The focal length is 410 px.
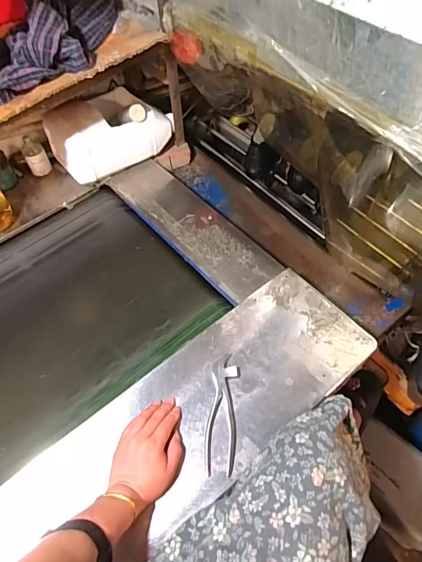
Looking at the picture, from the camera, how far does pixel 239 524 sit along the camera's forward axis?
51.4 cm

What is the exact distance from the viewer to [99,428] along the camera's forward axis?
0.66 metres

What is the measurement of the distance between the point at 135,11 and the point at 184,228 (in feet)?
1.54

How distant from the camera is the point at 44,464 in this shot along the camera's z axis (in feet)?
2.06

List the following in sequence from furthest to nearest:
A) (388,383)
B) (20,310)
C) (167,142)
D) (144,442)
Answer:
(388,383), (167,142), (20,310), (144,442)

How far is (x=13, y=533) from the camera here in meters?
0.59

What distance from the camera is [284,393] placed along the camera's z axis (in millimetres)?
677

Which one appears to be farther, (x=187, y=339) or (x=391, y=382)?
(x=391, y=382)

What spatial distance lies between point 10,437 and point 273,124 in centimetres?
89.9

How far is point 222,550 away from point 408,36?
2.158ft

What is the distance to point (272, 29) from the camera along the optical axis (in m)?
0.64

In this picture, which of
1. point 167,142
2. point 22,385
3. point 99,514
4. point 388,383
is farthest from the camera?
point 388,383

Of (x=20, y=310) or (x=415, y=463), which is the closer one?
(x=20, y=310)

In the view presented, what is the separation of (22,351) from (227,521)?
1.593 ft

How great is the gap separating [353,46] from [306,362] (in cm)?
48.3

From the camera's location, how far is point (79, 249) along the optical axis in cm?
90.1

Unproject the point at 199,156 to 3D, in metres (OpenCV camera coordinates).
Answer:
(-0.031, -0.343, 1.119)

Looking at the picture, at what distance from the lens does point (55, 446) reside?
2.089 feet

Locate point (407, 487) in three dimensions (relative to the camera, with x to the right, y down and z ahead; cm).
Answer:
(53.0, 55.8, 110.2)

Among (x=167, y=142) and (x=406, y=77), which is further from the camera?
(x=167, y=142)

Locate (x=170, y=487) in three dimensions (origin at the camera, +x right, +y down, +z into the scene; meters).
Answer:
(-0.060, 0.306, 0.602)

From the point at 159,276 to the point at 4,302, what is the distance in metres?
0.32

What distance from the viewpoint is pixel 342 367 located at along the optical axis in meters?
0.69
